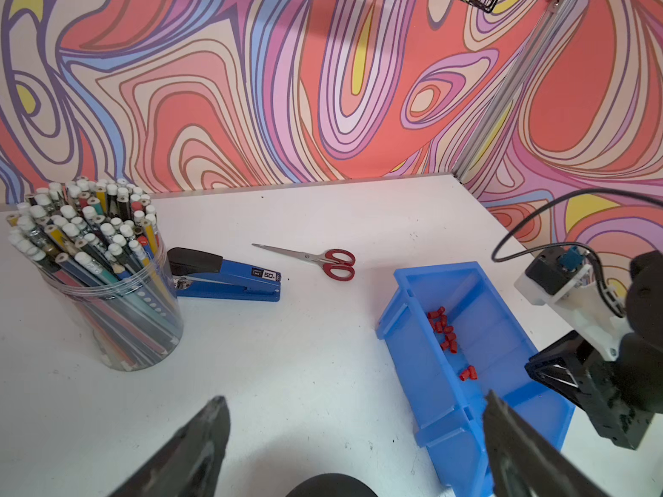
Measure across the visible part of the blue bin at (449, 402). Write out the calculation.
Actual size ~ 18.0 cm
Edges: (410, 404), (523, 330)
Size in pixels = sqrt((523 - 410)**2 + (404 - 330)**2) = 135 px
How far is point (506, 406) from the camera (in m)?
0.087
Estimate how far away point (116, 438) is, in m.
0.280
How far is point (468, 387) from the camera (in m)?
0.428
